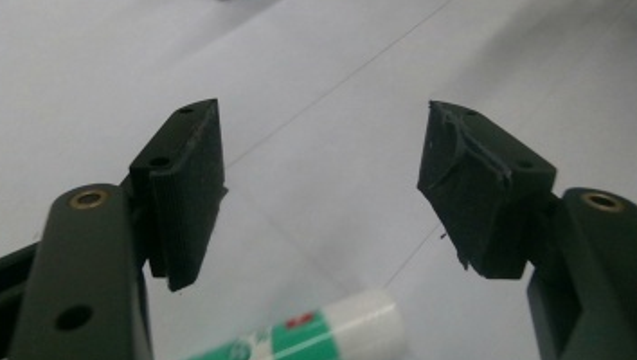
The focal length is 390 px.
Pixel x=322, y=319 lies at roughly 13.7 cm from the camera.
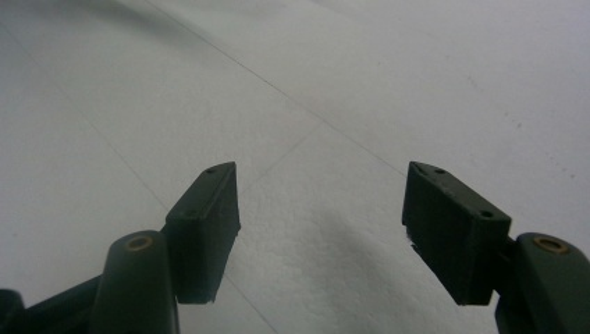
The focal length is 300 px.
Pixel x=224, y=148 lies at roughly 16.4 cm from the camera.
